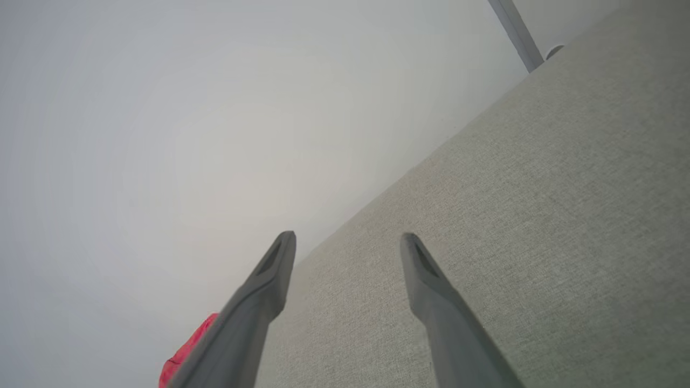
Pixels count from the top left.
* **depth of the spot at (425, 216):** 11.3 inches
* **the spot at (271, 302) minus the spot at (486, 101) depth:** -16.3 inches
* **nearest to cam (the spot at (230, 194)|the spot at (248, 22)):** the spot at (248, 22)
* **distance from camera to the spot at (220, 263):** 26.2 inches
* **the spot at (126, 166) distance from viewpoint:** 21.5 inches
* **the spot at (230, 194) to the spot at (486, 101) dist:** 21.9 inches
